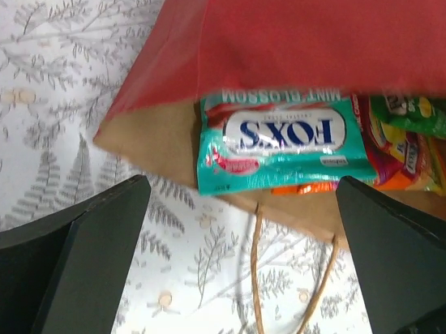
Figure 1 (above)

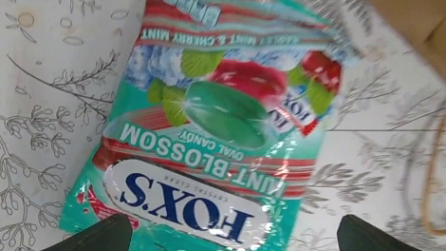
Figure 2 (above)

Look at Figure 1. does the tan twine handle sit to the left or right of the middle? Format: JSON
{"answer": "right"}
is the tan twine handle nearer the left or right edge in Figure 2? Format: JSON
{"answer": "right"}
